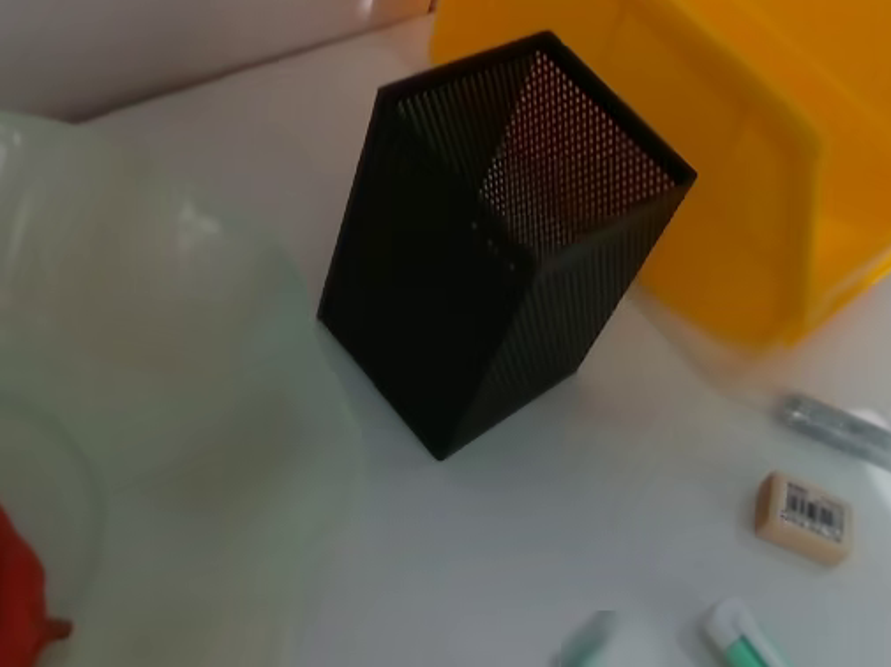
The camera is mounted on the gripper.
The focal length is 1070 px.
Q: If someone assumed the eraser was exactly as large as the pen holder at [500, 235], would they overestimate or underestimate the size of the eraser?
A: overestimate
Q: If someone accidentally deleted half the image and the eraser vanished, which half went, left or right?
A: right
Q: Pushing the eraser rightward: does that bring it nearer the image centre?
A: no
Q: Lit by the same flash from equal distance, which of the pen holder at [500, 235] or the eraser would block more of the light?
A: the pen holder
